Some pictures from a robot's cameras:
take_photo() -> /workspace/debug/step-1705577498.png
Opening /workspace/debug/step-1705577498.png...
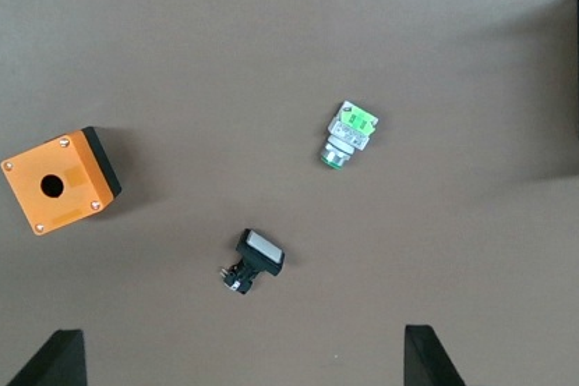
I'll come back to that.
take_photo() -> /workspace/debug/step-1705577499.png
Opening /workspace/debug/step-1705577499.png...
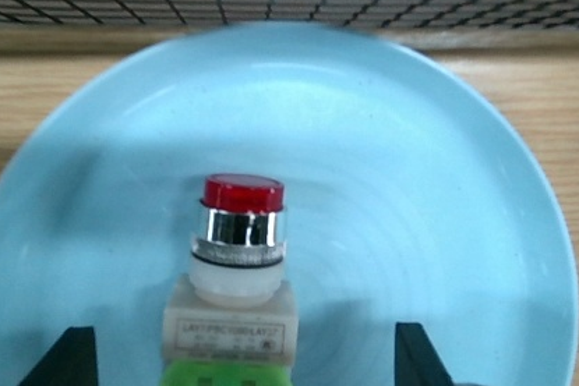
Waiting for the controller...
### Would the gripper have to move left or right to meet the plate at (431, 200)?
right

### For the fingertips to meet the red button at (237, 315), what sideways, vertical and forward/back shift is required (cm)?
left by 0.2 centimetres, up by 1.3 centimetres, back by 1.2 centimetres

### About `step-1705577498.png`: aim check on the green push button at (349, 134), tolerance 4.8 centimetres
no

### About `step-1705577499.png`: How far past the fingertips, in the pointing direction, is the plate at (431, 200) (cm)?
about 2.0 centimetres

